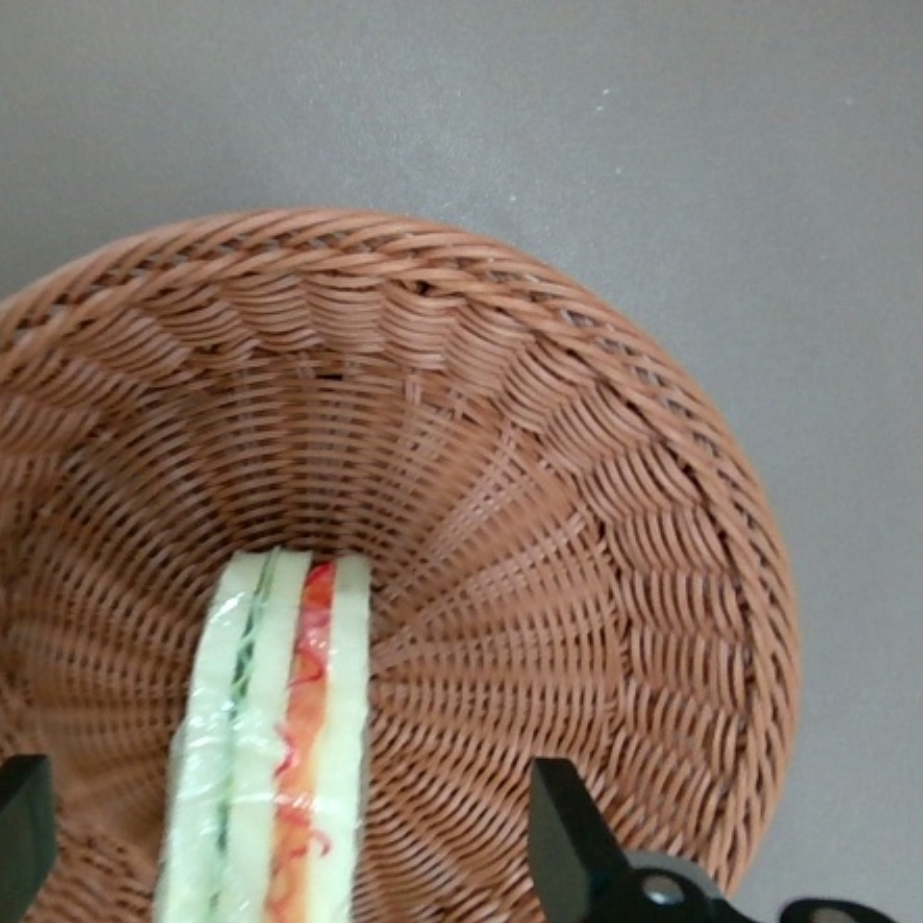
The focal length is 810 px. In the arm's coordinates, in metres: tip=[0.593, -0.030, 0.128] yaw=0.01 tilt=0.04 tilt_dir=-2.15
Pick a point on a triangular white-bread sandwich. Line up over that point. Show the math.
Triangular white-bread sandwich: pixel (253, 905)
Going straight down, the gripper lands at: (320, 639)
Gap right in the image: about -0.016 m
Gap up in the image: about -0.054 m
Image right, in the arm's axes = (cos(yaw), sin(yaw)) = (cos(0.01), sin(0.01)) = (1.000, 0.010)
Image up, in the arm's axes = (-sin(yaw), cos(yaw)) = (-0.010, 1.000)
Move = gap right * image right + gap up * image up = -0.016 * (1.000, 0.010) + (-0.054) * (-0.010, 1.000) = (-0.015, -0.054) m
Goal = tip + move = (0.593, -0.030) + (-0.015, -0.054) = (0.578, -0.084) m
Length of the move = sqrt((-0.015)^2 + (-0.054)^2) = 0.056 m
Lined up before the move (within 0.02 m)? 0.056 >= 0.02, so no
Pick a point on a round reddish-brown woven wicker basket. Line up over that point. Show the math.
Round reddish-brown woven wicker basket: pixel (396, 390)
Going straight down, the gripper lands at: (320, 639)
Gap right in the image: about 0.024 m
Gap up in the image: about 0.069 m
Image right, in the arm's axes = (cos(yaw), sin(yaw)) = (cos(0.01), sin(0.01)) = (1.000, 0.010)
Image up, in the arm's axes = (-sin(yaw), cos(yaw)) = (-0.010, 1.000)
Move = gap right * image right + gap up * image up = 0.024 * (1.000, 0.010) + 0.069 * (-0.010, 1.000) = (0.023, 0.069) m
Goal = tip + move = (0.593, -0.030) + (0.023, 0.069) = (0.616, 0.039) m
Length of the move = sqrt(0.023^2 + 0.069^2) = 0.073 m
Lined up before the move (within 0.02 m)? 0.073 >= 0.02, so no
